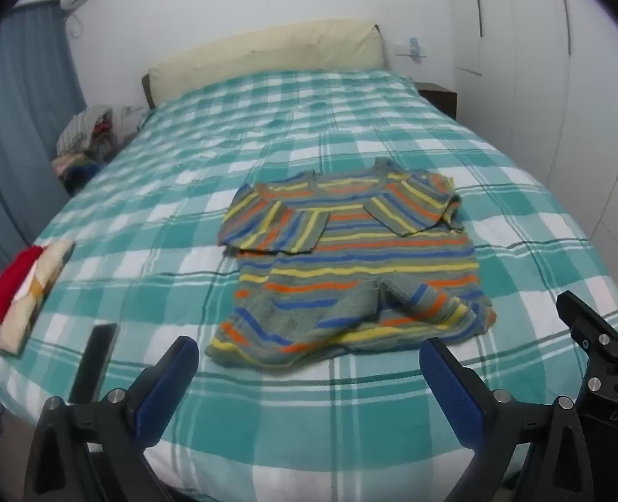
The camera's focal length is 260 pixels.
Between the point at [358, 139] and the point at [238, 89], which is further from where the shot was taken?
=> The point at [238, 89].
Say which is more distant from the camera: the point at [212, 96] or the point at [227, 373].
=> The point at [212, 96].
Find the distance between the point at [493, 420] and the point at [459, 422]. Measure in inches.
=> About 0.7 in.
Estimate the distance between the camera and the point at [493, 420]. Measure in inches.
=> About 2.0 in.
